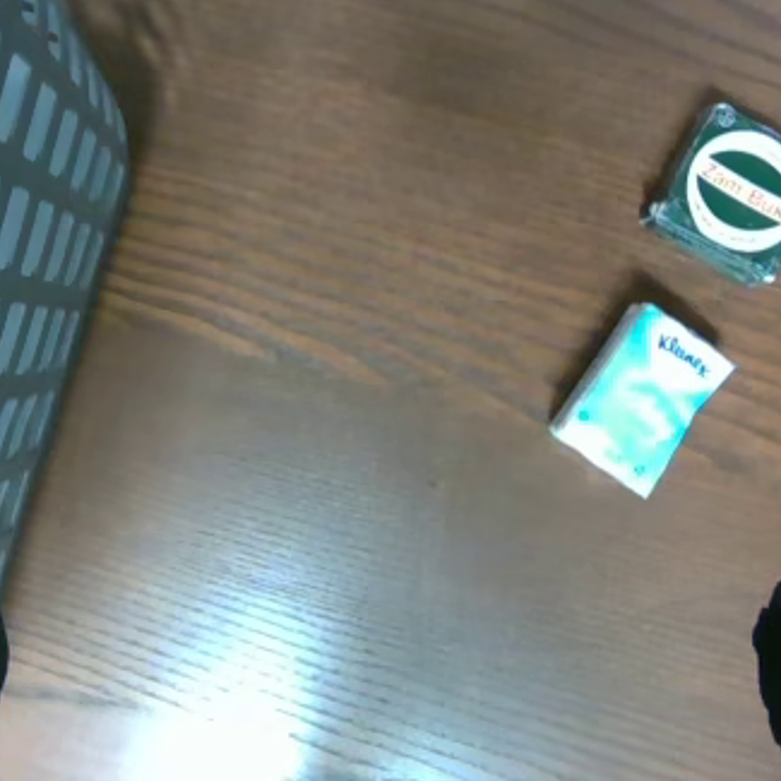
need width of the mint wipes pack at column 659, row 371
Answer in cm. ~4.9 cm
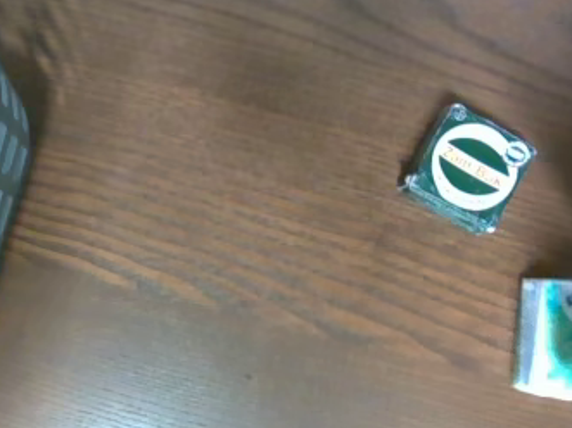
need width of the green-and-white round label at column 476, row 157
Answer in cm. ~5.6 cm
